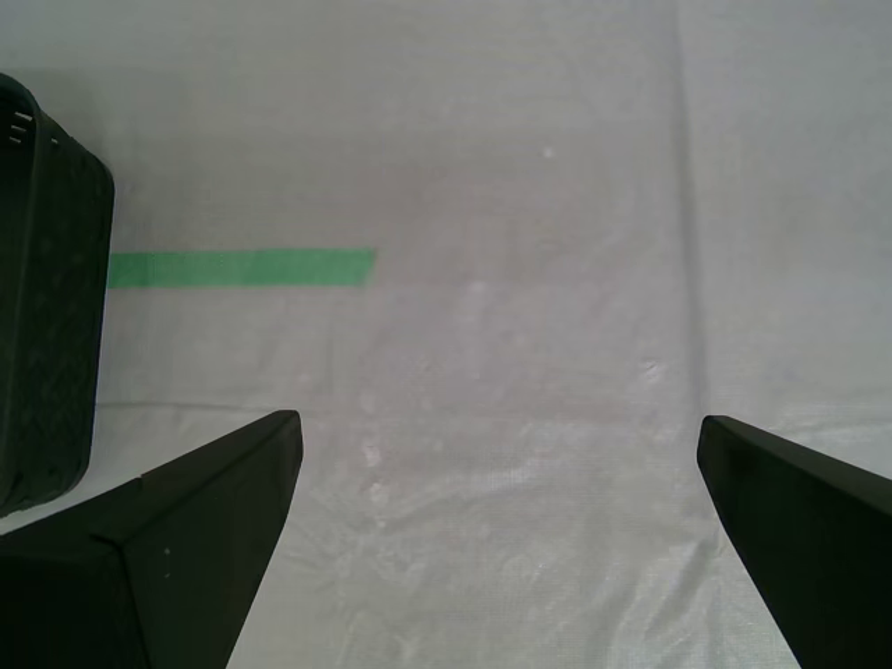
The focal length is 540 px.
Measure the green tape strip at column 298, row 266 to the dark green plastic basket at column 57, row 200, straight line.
10.6 cm.

